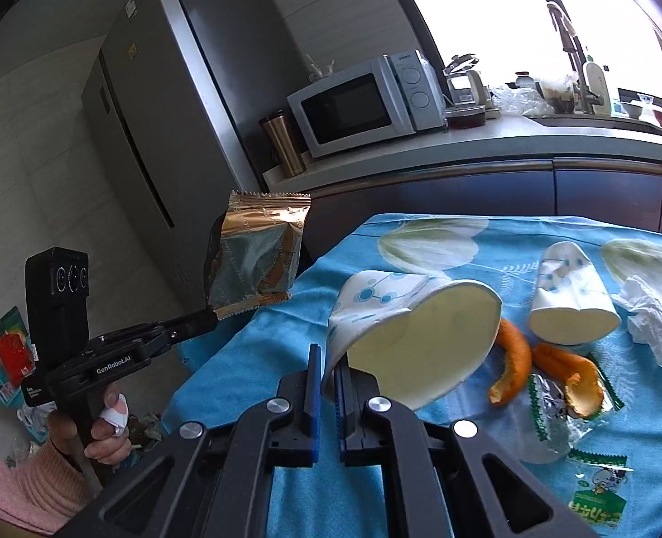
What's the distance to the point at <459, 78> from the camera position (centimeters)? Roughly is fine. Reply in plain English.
Seen from the camera, the point at <459, 78> lies at a depth of 77 centimeters.

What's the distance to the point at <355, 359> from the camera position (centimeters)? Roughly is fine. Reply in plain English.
Seen from the camera, the point at <355, 359> lies at a depth of 14 centimeters.

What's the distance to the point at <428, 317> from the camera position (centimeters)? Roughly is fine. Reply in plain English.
Seen from the camera, the point at <428, 317> lies at a depth of 15 centimeters.

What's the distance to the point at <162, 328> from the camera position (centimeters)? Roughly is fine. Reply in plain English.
Seen from the camera, the point at <162, 328> lies at a depth of 18 centimeters.

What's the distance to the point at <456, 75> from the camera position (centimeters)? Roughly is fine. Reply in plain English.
Seen from the camera, the point at <456, 75> lies at a depth of 76 centimeters.

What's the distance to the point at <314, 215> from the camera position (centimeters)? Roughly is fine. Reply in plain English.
Seen from the camera, the point at <314, 215> lies at a depth of 80 centimeters.

